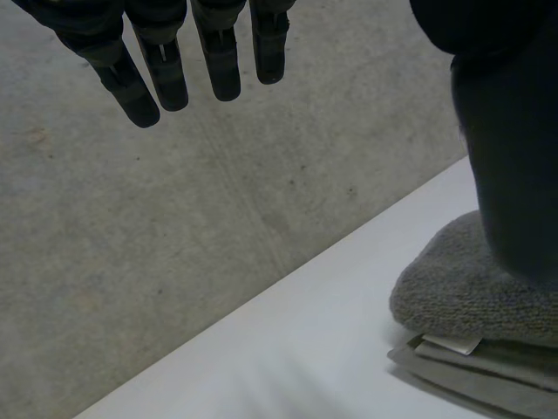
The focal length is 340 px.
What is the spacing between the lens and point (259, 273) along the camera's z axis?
2.131ft

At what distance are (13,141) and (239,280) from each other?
1.387 feet

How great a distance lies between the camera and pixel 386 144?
0.764 meters

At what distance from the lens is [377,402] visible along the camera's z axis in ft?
0.887

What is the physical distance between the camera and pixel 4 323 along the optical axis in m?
0.509

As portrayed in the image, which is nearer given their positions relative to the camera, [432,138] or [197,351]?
[197,351]

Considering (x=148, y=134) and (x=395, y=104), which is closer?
(x=148, y=134)

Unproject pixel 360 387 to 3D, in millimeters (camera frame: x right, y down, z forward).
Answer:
(70, 151, 295)

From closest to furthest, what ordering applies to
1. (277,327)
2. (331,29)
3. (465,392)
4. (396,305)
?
(465,392)
(396,305)
(277,327)
(331,29)

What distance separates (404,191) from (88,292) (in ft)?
2.163

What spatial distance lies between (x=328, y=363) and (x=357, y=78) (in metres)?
0.607

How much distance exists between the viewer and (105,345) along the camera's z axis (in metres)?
0.554

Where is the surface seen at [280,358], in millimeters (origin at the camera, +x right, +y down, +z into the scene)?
(1, 171, 399)

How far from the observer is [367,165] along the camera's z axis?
74.3 cm

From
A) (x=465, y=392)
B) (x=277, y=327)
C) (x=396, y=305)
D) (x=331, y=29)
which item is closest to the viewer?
(x=465, y=392)

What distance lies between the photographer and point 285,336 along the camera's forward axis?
1.451 ft

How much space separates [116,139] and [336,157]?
1.370 ft

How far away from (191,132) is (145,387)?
420 millimetres

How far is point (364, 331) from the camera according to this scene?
369 mm

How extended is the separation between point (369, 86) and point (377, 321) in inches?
21.83

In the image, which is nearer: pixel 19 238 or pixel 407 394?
pixel 407 394

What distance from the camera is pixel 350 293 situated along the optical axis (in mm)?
466

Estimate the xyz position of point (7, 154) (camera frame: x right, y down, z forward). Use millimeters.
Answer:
(-414, -89, 515)
